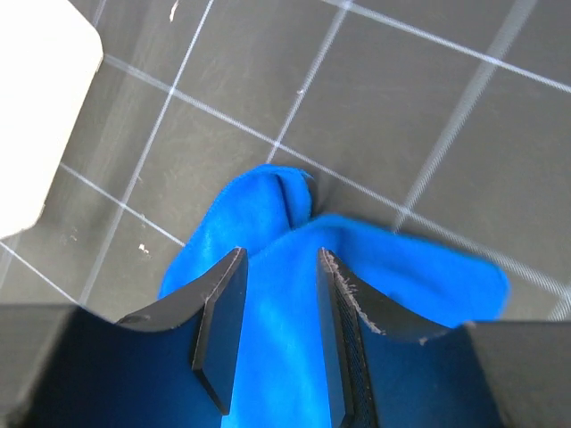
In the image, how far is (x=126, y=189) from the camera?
0.305 meters

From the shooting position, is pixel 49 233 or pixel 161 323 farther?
pixel 49 233

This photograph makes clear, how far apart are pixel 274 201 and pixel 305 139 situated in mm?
51

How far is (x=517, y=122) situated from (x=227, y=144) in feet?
0.650

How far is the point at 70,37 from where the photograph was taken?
259 mm

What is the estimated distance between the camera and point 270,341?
0.230m

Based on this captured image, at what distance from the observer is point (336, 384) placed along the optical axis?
9.3 cm

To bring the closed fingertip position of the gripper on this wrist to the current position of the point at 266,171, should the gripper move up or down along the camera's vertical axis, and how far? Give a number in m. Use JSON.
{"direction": "up", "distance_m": 0.047}

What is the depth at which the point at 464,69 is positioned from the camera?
0.221m

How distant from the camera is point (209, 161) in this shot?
279mm

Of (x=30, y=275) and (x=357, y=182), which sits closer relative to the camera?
(x=357, y=182)

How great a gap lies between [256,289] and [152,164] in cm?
14.7

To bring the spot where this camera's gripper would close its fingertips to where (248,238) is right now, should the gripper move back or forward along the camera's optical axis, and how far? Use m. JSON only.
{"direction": "forward", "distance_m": 0.111}

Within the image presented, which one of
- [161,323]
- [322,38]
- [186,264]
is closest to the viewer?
[161,323]

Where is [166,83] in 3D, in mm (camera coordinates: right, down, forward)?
(-100, -108, 288)

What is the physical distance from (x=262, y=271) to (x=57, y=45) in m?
0.222

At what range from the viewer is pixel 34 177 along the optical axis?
0.300m

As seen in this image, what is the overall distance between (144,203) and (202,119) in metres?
0.089

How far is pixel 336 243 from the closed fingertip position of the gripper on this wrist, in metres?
0.084

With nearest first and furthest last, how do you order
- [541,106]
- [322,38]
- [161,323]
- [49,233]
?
[161,323], [541,106], [322,38], [49,233]

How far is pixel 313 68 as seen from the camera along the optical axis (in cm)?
25.1

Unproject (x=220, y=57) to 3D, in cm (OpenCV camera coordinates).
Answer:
(-5.2, -12.2, 27.3)

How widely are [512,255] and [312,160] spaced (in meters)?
0.144

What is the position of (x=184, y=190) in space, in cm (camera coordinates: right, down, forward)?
(-8.4, -1.9, 28.7)

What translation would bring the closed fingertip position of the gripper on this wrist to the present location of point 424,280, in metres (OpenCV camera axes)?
(0.091, 0.025, 0.073)

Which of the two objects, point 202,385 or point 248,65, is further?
point 248,65

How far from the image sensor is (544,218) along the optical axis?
0.211 m
